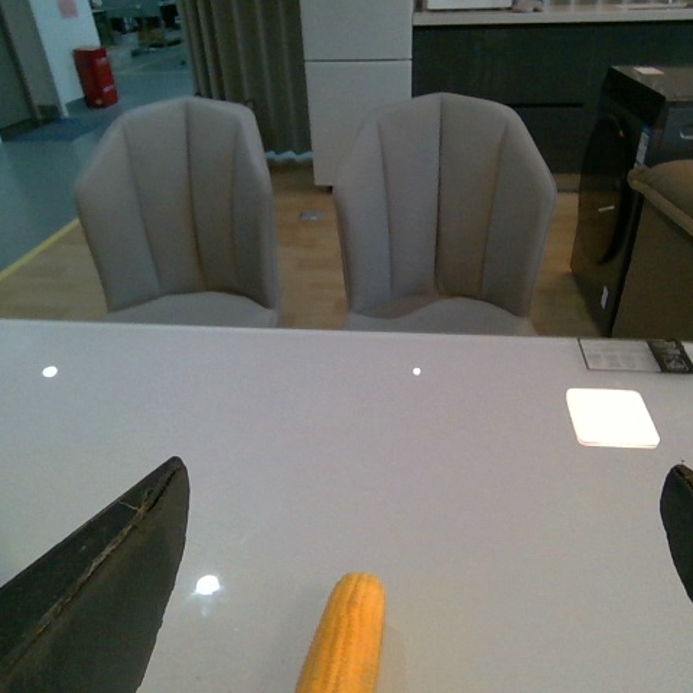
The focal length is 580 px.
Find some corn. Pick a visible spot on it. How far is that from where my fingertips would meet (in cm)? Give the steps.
Where the fingertips would meet: pixel (422, 482), depth: about 10.0 cm
Corn: pixel (342, 657), depth: about 35.8 cm
Ahead = object depth - fingertip depth = 35.8 - 10.0 = 25.8 cm
Right of the fingertips: about -2.9 cm
Down from the fingertips: about 16.8 cm
Distance = sqrt(ahead^2 + right^2 + down^2) = sqrt(25.8^2 + (-2.9)^2 + 16.8^2) = 30.9 cm
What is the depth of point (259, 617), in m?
0.441
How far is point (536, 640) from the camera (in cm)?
42.7
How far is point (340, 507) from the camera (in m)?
0.542
